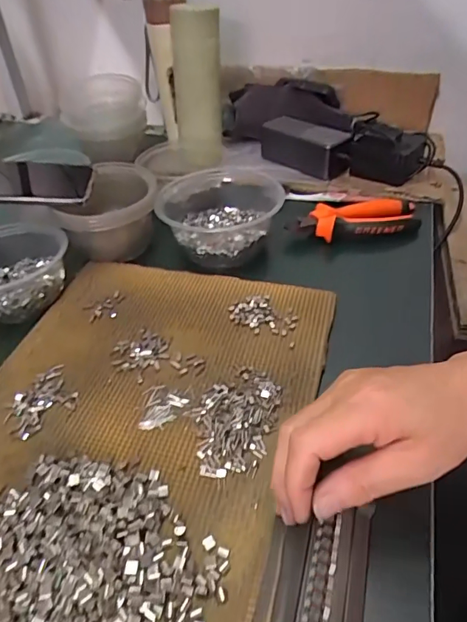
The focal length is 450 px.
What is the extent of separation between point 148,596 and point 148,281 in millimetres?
290

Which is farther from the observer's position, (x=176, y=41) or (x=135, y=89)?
(x=135, y=89)

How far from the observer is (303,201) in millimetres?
583

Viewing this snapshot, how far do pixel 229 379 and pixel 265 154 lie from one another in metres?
0.427

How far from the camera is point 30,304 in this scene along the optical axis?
0.419m

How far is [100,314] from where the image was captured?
16.66 inches

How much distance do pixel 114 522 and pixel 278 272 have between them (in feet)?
1.143

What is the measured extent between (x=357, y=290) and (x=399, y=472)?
336 mm

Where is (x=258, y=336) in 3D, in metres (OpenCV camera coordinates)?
(0.022, 0.022, 0.392)

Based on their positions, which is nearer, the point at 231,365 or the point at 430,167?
the point at 231,365

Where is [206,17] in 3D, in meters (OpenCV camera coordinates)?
(-0.032, -0.349, 0.531)

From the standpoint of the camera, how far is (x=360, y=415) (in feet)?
0.749

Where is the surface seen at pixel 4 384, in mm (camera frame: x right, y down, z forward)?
(-187, 60, 365)

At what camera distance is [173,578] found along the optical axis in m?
0.251

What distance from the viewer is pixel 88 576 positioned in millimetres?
248

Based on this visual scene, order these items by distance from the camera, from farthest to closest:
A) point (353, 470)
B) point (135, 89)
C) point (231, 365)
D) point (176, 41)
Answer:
point (135, 89) > point (176, 41) > point (231, 365) > point (353, 470)

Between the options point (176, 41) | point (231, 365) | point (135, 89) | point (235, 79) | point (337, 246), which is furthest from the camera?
point (235, 79)

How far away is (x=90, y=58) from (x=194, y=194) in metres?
0.477

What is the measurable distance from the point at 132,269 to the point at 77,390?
161 millimetres

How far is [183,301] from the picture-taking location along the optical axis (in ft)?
1.417

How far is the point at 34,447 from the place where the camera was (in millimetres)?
322

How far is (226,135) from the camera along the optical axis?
0.715m

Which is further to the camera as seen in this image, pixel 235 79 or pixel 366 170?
pixel 235 79
